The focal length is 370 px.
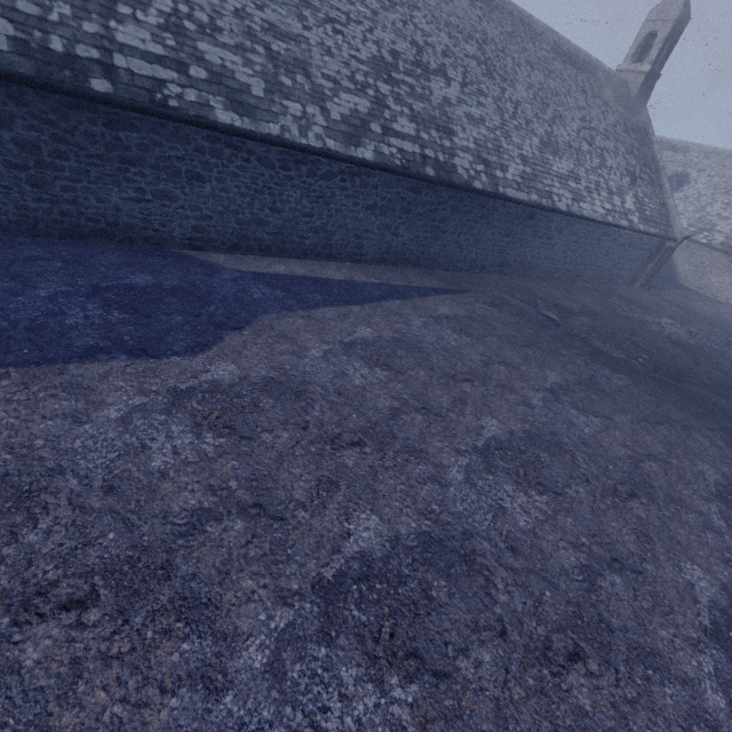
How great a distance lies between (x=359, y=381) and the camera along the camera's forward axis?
6.60m

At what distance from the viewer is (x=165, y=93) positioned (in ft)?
23.9

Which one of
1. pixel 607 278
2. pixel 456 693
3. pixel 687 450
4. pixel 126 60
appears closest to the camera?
pixel 456 693

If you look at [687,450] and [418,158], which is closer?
[687,450]

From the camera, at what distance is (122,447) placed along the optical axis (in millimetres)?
4297

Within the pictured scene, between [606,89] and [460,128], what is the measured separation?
12.9 meters

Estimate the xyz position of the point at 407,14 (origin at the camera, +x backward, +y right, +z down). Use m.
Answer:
(-11.78, 1.34, -11.32)

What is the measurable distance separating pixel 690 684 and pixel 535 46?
69.5 ft

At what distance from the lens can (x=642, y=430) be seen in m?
7.88

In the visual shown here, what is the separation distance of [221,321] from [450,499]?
511 centimetres

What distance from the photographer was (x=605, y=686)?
360 centimetres

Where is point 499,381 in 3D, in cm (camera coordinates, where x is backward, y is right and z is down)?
(-795, 290, 34)

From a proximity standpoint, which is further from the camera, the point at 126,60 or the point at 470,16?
the point at 470,16

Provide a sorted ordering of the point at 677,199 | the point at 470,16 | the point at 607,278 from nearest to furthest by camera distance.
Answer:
the point at 470,16
the point at 607,278
the point at 677,199

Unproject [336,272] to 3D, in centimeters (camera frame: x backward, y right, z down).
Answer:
(-1056, -84, -269)

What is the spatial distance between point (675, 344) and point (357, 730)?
16.4 meters

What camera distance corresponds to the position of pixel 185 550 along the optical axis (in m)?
3.58

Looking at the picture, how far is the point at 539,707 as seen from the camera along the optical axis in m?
3.31

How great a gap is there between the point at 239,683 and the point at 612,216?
66.9ft

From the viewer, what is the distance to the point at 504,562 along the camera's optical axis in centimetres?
442

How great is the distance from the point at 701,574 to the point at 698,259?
30.2m

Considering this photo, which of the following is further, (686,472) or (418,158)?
(418,158)

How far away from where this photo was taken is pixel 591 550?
4906 millimetres
